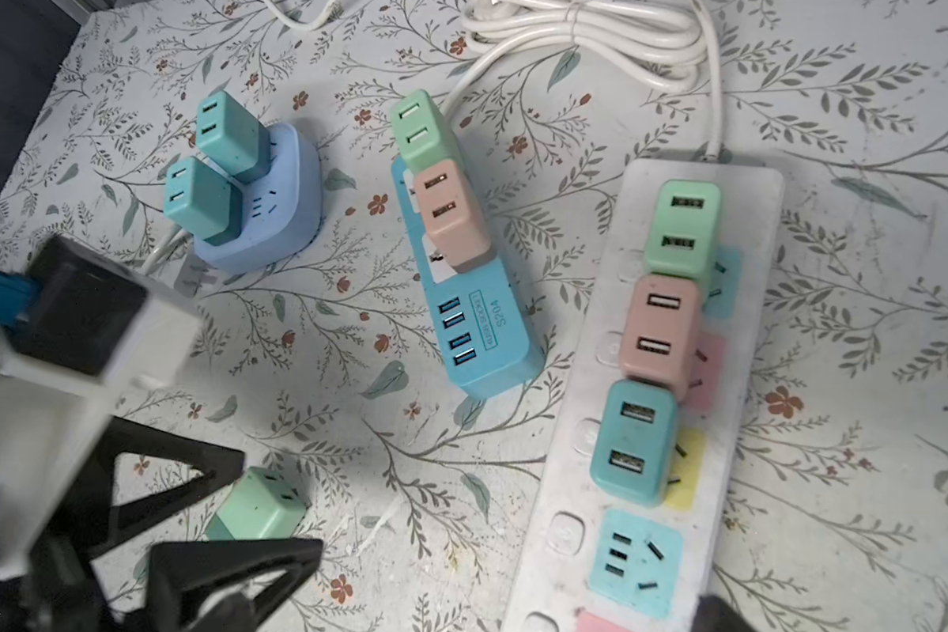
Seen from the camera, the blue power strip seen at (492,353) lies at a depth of 28.3 centimetres.
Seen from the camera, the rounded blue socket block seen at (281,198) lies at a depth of 38.0 centimetres.
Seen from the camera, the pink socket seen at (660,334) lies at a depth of 20.9 centimetres.
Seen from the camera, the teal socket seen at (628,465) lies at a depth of 20.1 centimetres.
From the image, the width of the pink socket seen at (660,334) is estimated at 2.7 centimetres.
